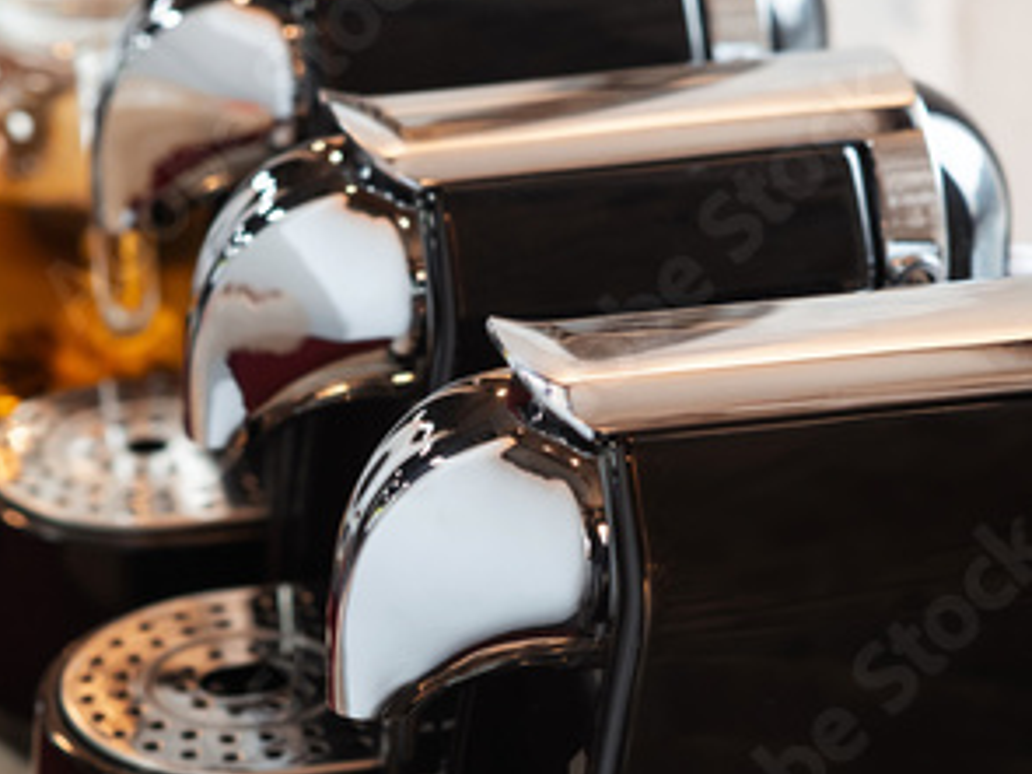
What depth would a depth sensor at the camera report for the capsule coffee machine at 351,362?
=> Roughly 119.5 centimeters.
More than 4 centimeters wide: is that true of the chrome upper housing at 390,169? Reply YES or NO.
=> YES.
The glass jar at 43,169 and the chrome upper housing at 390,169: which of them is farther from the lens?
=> The glass jar.
